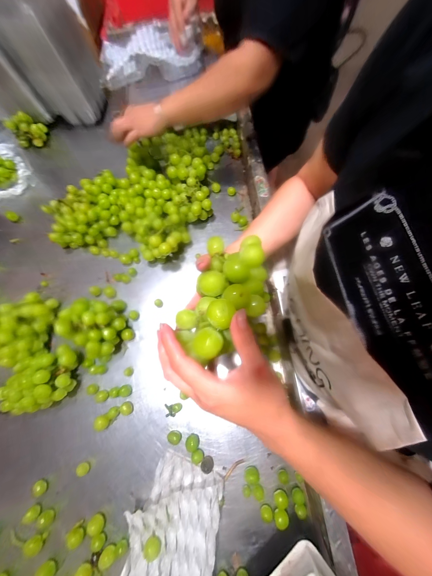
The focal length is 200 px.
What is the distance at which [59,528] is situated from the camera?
382 mm

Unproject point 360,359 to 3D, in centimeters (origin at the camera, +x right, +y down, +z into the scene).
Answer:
(11.5, 5.7, 15.2)

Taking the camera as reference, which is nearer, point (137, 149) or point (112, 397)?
point (112, 397)

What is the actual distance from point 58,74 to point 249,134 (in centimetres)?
54.8

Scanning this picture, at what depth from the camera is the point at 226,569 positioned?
0.344m

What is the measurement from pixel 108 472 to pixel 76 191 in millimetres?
697

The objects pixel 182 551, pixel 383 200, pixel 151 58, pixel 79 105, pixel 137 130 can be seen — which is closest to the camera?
pixel 383 200

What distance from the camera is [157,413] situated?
43.2 cm

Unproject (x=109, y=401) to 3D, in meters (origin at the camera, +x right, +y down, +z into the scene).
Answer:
(-0.238, 0.257, 0.454)

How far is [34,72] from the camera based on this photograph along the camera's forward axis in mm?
564

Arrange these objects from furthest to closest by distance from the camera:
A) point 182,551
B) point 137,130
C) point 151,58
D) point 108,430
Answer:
1. point 151,58
2. point 137,130
3. point 108,430
4. point 182,551

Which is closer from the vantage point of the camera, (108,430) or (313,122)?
(108,430)

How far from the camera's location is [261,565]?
337 millimetres

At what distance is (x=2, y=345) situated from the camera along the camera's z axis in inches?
17.25

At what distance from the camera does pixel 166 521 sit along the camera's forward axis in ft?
1.143

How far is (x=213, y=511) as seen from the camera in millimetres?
336

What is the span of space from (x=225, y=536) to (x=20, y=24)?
3.894ft

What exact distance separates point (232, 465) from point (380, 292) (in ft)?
1.430

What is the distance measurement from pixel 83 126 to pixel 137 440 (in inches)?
37.71

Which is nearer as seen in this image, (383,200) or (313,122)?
(383,200)

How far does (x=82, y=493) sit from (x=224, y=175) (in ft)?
2.780

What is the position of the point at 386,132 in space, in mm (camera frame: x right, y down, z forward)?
(133, -120, 155)

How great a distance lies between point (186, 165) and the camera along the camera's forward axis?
22.62 inches
